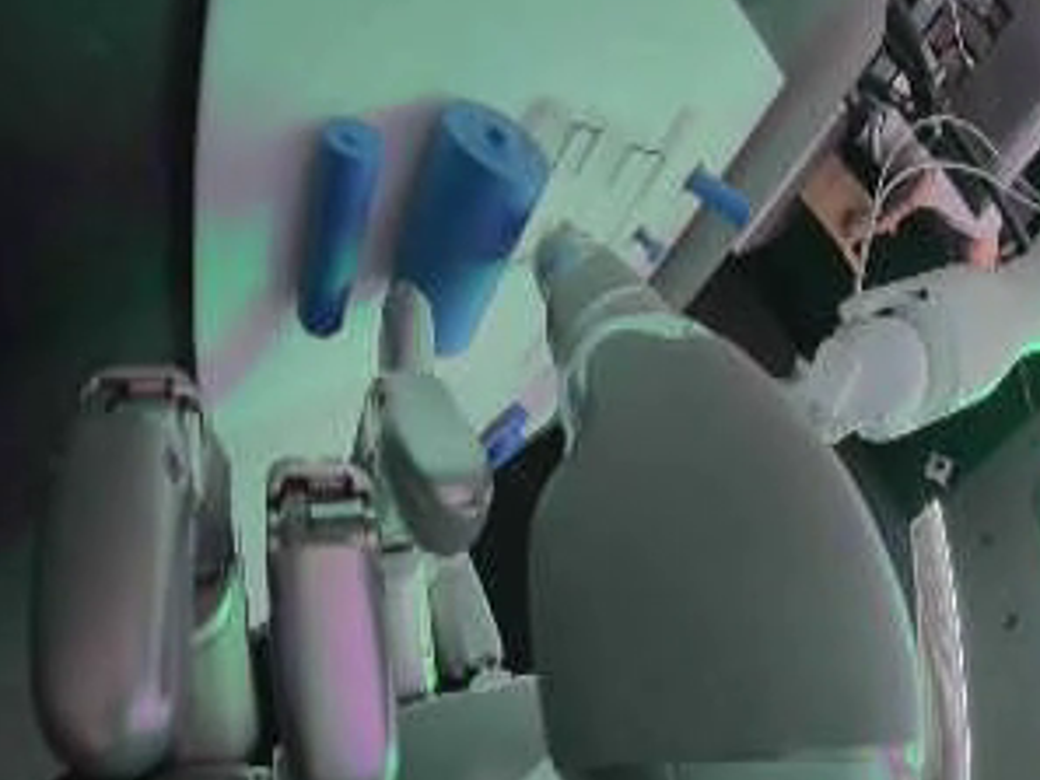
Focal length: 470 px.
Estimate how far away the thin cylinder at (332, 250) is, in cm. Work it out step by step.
True span ~ 4.9 cm
Edge pixels: (318, 337), (354, 123)
Span in the image = sqrt((354 - 318)**2 + (337 - 123)**2) = 217 px
Depth = focal length * true span / span in the image = 470 * 4.9 / 217 = 10.6 cm
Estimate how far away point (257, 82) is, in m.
0.08
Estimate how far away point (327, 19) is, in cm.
7.7
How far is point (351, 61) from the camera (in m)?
0.09
